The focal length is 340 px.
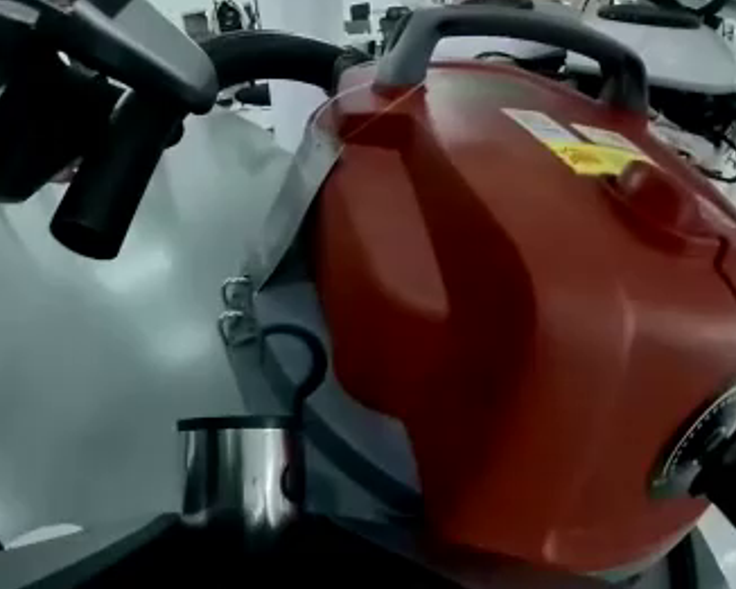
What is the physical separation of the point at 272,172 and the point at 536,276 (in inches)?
49.53

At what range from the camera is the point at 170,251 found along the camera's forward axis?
80.0 centimetres

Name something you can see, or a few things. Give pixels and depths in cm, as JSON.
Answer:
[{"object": "red canister vacuum", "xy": [538, 301], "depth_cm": 7.6}, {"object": "chrome wand", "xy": [242, 502], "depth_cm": 7.4}]

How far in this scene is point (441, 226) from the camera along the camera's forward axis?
4.29 inches

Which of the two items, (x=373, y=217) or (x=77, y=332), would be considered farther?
(x=77, y=332)

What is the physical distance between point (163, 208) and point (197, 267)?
0.450 m

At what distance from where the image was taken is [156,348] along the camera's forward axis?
53.6 cm

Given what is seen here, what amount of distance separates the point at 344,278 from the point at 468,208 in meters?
0.051

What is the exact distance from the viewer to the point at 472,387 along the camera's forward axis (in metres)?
0.092

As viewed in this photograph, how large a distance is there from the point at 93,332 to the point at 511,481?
76.8cm

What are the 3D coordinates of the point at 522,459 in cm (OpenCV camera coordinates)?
(4.0, 3.8, 8.0)

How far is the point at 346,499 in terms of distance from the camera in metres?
0.118

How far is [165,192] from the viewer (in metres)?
1.122

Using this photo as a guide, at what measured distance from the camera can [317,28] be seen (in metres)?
1.098

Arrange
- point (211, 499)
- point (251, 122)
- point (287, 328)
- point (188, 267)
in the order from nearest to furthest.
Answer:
point (211, 499), point (287, 328), point (188, 267), point (251, 122)

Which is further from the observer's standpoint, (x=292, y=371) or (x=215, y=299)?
(x=215, y=299)

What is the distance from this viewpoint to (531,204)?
0.093m

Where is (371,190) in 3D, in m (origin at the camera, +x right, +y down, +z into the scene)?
(0.002, -0.039, 0.132)
